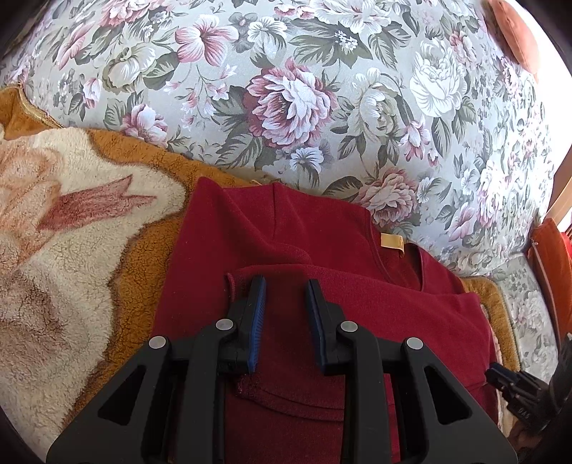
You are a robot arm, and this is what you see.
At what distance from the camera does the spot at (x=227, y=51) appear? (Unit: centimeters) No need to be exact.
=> About 15 cm
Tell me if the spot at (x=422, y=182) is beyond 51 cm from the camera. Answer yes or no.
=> No
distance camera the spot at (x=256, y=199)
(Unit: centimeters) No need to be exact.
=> About 17 cm
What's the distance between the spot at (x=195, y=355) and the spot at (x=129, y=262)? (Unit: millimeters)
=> About 76 mm
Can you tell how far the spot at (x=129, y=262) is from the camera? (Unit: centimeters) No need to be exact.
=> About 10 cm
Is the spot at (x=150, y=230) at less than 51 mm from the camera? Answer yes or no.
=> No
